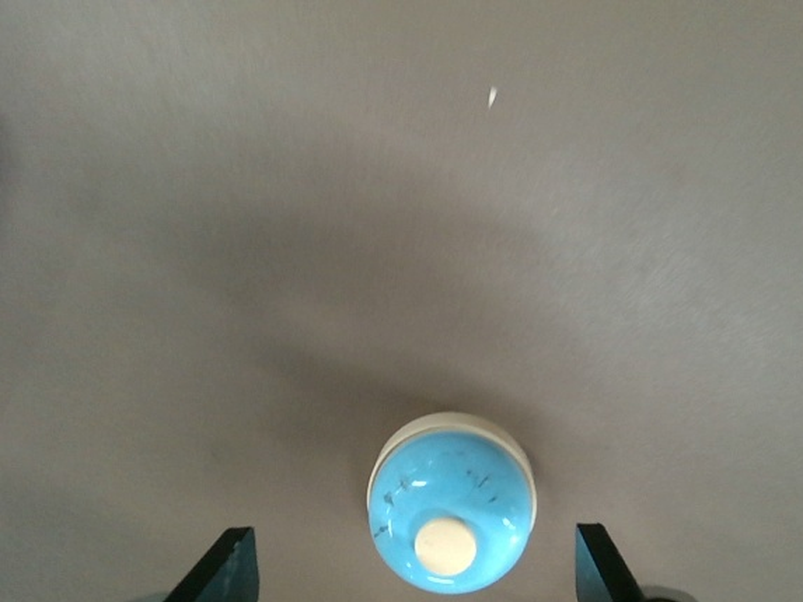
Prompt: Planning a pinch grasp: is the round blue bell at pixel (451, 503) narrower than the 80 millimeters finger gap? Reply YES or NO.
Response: YES

